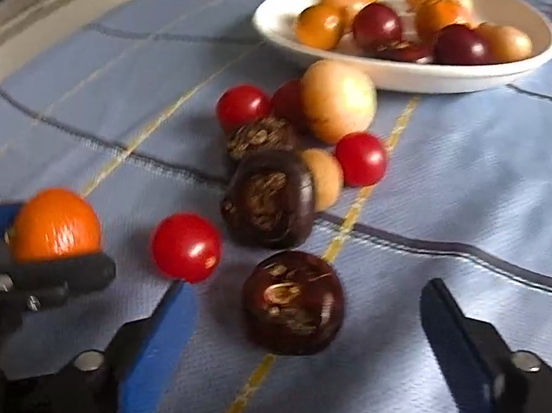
> Does the pale round fruit seen at (337, 92) miss out on being the more distant of it and the dark brown wrinkled fruit seen at (293, 293) from the lens?
no
> If the dark brown wrinkled fruit seen at (293, 293) and the pale round fruit seen at (337, 92) were lined up directly in front of the lens without changing how far each is from it, which would be at least partly hidden, the pale round fruit seen at (337, 92) or the dark brown wrinkled fruit seen at (293, 293)?
the pale round fruit
